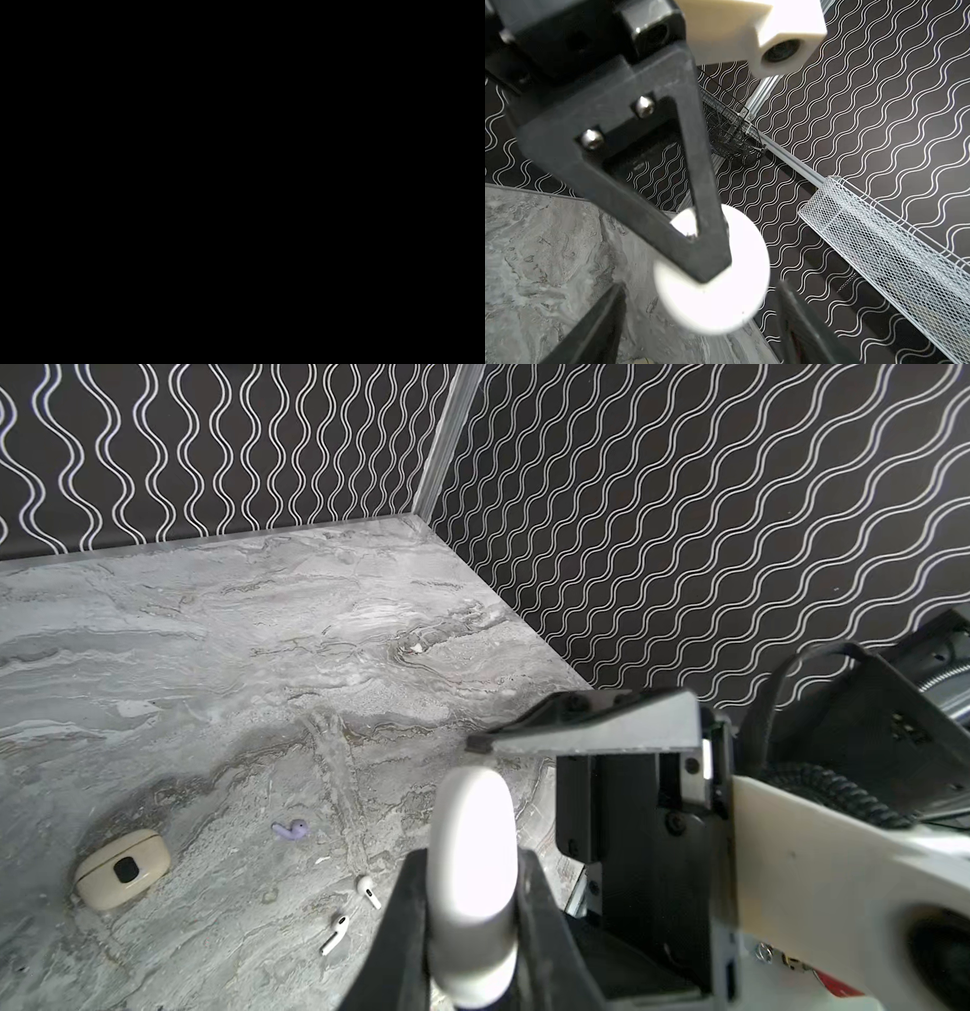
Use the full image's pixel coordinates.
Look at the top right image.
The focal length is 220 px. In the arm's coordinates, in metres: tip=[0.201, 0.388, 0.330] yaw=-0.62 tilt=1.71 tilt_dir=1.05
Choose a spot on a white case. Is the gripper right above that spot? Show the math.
White case: at (740, 286)
Where the gripper would land: (697, 295)
Gap right in the image ≈ 0.008 m
Gap up in the image ≈ -0.005 m (measured parallel to the ground, though from here the point appears above the landing spot)
Image right, in the arm's axes = (cos(yaw), sin(yaw)) = (cos(-0.62), sin(-0.62)) = (0.814, -0.581)
Image up, in the arm's axes = (-sin(yaw), cos(yaw)) = (0.581, 0.814)
Move = gap right * image right + gap up * image up = 0.008 * (0.814, -0.581) + (-0.005) * (0.581, 0.814) = (0.004, -0.009) m
Target = tip + move = (0.201, 0.388) + (0.004, -0.009) = (0.205, 0.379) m
Distance to move = sqrt(0.004^2 + (-0.009)^2) = 0.010 m
Lined up (within 0.02 m)? 0.010 < 0.02, so yes
